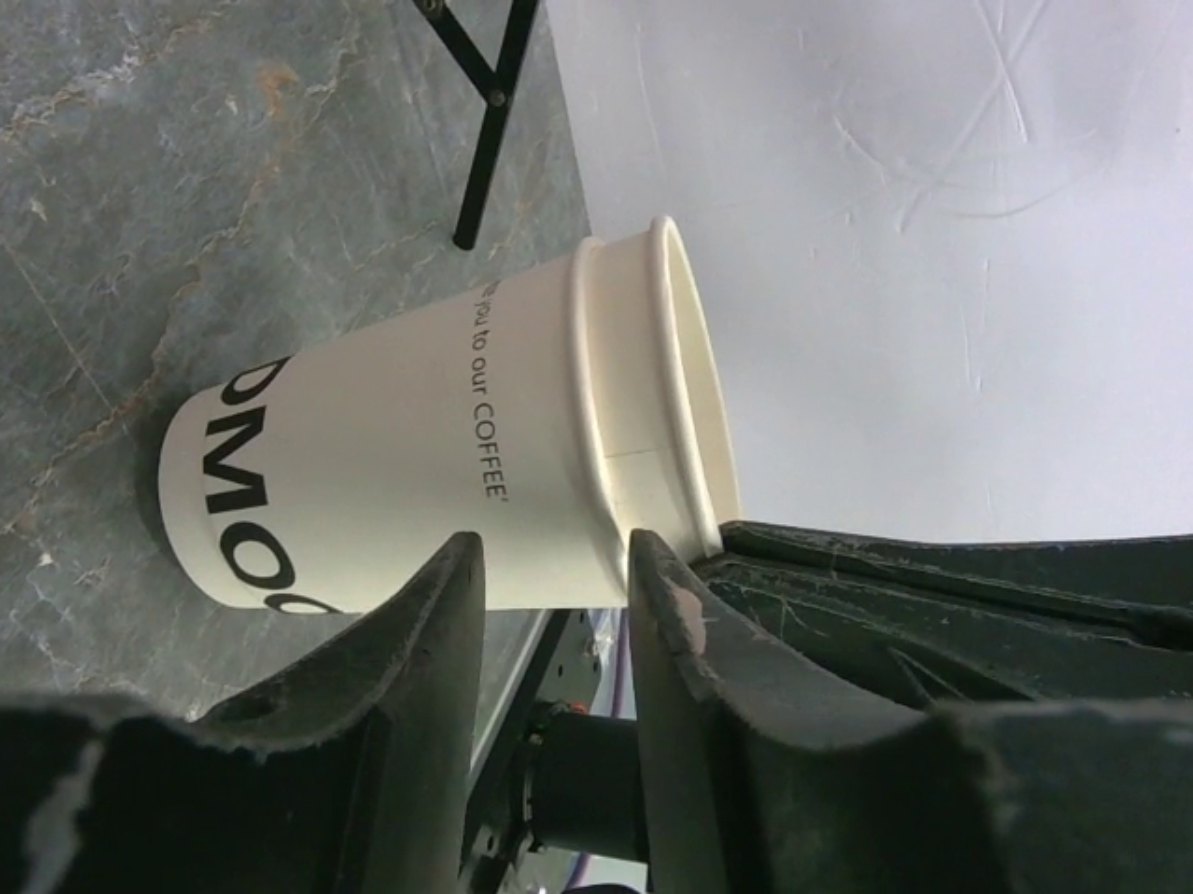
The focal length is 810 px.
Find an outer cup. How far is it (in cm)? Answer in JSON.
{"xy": [508, 419], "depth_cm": 15.4}
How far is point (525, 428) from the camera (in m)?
0.153
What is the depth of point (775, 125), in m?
0.482
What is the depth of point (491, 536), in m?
0.162
